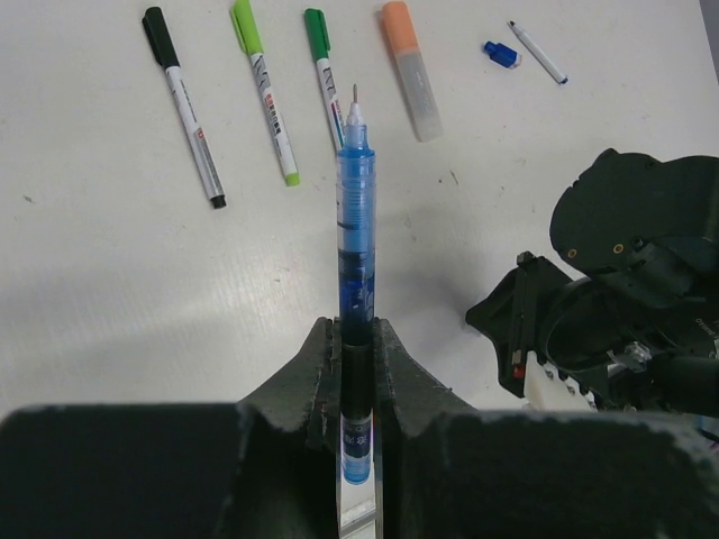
- closest to lens, the spot at pixel (351, 524) or the spot at pixel (572, 363): the spot at pixel (572, 363)
- which nearer the spot at pixel (572, 125) or the spot at pixel (14, 311): the spot at pixel (14, 311)
- the spot at pixel (491, 376) distance from viewpoint: 0.40 m
- which nearer the spot at pixel (506, 197) or the spot at pixel (518, 502): the spot at pixel (518, 502)
